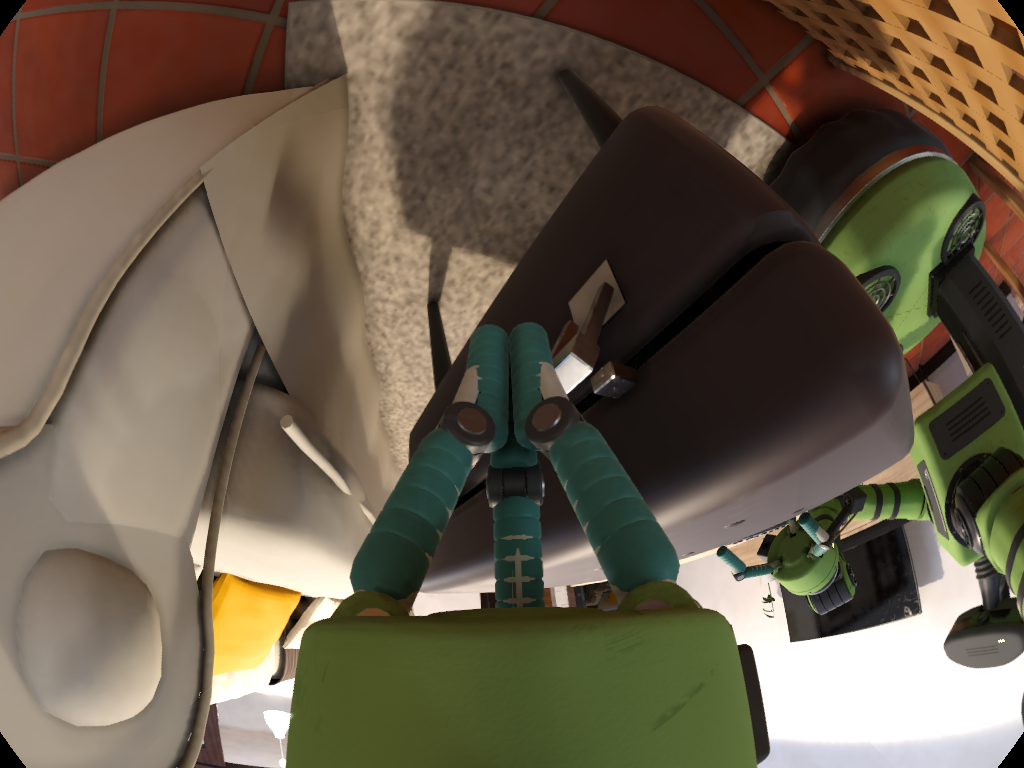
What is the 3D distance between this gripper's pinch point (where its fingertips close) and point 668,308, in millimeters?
68

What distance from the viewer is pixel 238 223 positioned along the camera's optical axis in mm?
192

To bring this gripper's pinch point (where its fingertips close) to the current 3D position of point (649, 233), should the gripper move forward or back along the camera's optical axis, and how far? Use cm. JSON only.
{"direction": "forward", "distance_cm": 2.2}

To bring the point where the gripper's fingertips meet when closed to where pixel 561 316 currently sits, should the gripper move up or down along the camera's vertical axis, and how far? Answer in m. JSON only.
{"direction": "up", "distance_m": 0.031}

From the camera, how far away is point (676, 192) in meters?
0.139

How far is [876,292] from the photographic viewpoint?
34.5 cm

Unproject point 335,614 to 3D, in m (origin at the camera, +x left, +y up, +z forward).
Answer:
(0.028, -0.036, 0.046)

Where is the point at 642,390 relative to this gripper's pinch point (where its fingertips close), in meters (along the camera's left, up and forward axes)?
(-0.052, -0.010, 0.012)

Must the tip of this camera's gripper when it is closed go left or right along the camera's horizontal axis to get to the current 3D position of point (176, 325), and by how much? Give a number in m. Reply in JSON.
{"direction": "left", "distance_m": 0.182}

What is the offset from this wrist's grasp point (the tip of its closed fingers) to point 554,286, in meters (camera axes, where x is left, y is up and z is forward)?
(-0.026, 0.052, 0.090)

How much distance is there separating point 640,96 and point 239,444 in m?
0.577

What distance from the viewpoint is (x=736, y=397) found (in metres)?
0.103

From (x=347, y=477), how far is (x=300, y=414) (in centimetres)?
14.1

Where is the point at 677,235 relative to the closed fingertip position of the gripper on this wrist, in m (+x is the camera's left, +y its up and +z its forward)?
(-0.069, 0.055, 0.007)

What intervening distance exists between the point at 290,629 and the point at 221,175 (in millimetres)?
1582

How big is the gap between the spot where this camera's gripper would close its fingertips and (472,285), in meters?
0.513

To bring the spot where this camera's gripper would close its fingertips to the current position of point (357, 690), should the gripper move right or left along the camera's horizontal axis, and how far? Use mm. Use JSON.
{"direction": "left", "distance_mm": 16}

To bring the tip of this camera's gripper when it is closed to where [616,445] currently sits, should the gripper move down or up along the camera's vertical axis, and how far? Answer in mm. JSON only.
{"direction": "down", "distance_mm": 32}

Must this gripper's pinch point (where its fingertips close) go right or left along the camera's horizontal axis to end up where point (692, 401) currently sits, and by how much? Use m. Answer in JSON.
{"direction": "right", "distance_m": 0.063}

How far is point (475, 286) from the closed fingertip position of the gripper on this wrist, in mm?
514
